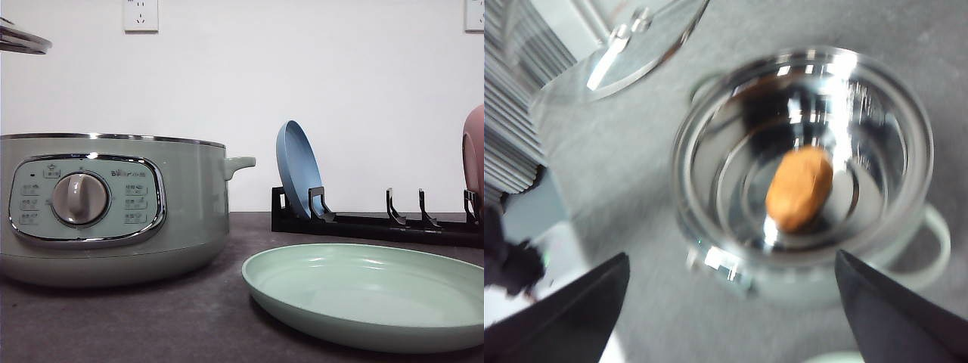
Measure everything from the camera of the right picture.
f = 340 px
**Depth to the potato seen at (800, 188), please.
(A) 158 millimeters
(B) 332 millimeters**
(B) 332 millimeters

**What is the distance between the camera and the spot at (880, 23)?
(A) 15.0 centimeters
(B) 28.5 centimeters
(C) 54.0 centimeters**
(C) 54.0 centimeters

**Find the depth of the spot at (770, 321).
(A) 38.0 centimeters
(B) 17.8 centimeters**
(A) 38.0 centimeters

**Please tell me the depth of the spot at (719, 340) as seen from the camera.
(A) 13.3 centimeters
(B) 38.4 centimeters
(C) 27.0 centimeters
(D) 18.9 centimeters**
(B) 38.4 centimeters

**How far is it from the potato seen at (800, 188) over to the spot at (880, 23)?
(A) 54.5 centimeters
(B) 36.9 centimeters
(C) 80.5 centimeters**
(B) 36.9 centimeters

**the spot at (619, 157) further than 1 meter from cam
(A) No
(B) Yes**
(A) No

